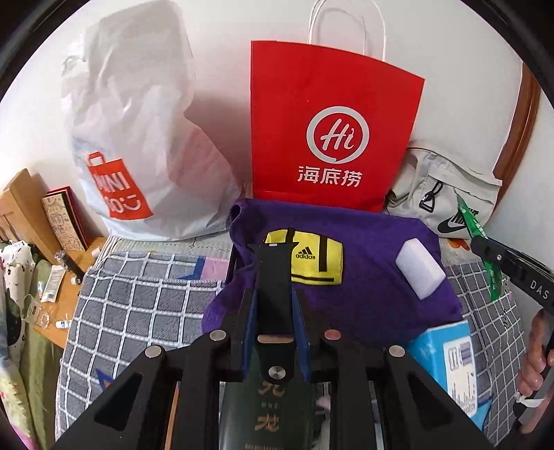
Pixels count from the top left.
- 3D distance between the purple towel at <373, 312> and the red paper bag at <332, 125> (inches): 9.8
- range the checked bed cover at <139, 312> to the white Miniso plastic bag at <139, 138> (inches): 8.4
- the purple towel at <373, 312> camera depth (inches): 9.8
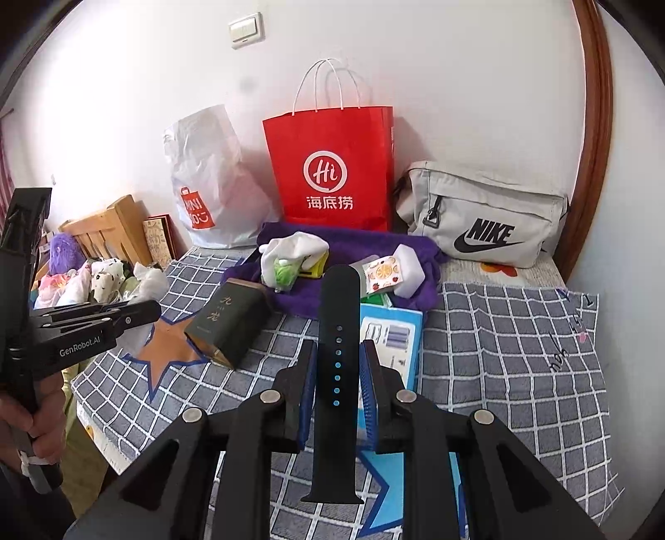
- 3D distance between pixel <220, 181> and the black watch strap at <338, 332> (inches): 17.4
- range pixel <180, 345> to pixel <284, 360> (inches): 7.7
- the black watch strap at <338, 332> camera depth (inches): 4.8
